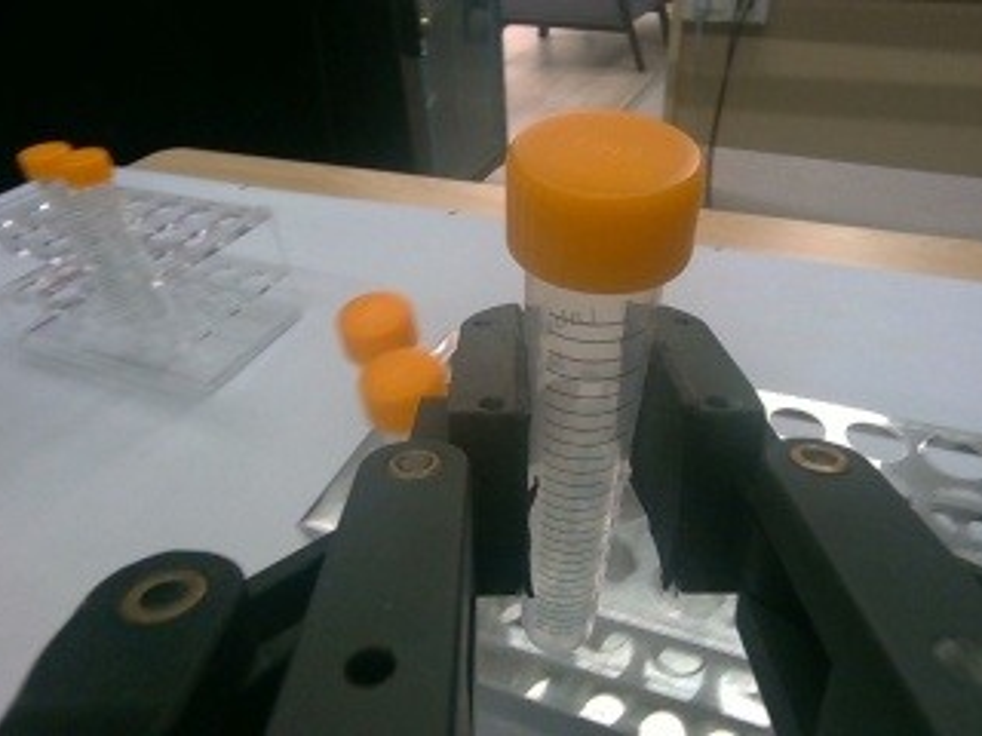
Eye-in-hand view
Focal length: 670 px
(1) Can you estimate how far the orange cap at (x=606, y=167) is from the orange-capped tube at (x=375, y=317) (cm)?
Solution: Approx. 12.9 cm
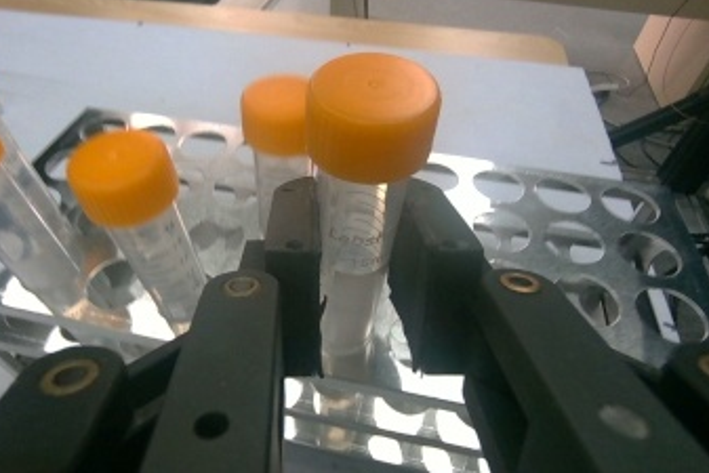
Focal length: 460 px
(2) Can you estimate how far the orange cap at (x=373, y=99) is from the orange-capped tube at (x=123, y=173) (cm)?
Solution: Approx. 5.7 cm
